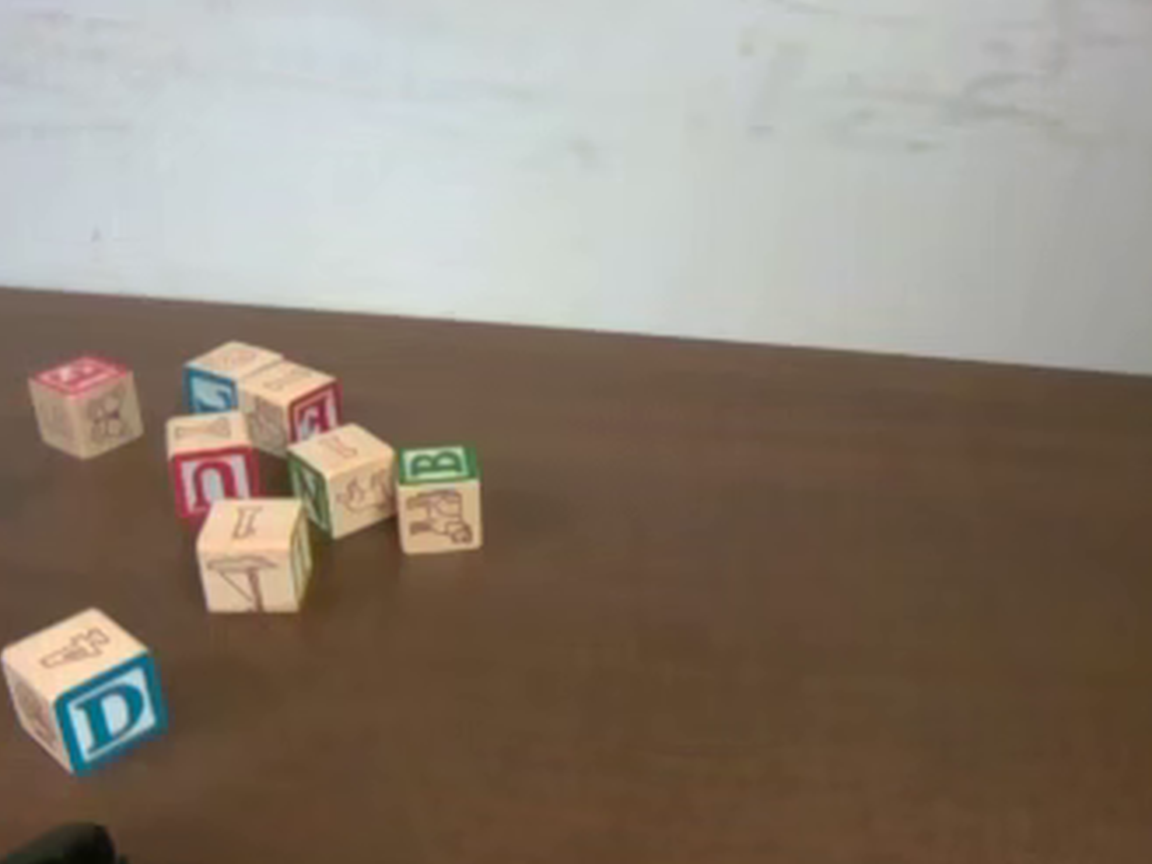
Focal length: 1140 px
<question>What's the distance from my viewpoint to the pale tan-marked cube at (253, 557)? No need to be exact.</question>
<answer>38 centimeters.</answer>
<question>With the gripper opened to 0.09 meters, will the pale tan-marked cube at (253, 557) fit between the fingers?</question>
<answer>Yes.</answer>
